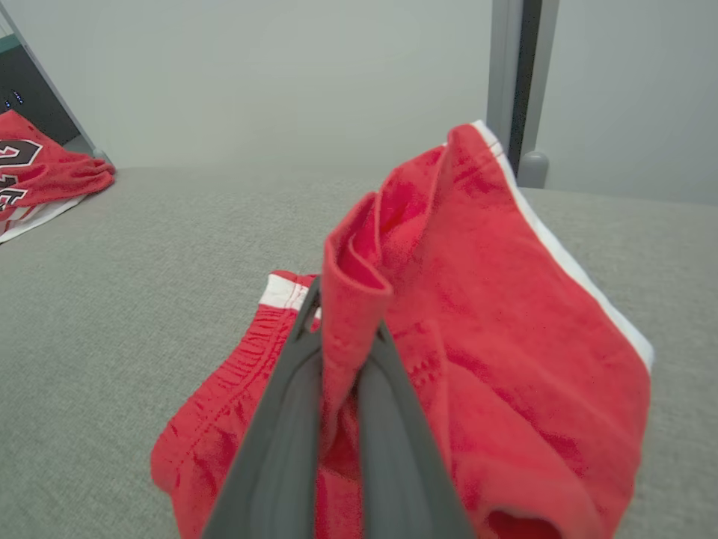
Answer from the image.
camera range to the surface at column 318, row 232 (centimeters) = 29
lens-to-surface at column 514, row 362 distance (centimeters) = 14
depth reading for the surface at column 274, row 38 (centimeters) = 56
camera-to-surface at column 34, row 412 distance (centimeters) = 21
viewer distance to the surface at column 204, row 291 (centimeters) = 26
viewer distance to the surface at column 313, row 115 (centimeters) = 64
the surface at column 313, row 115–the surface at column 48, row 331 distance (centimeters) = 52
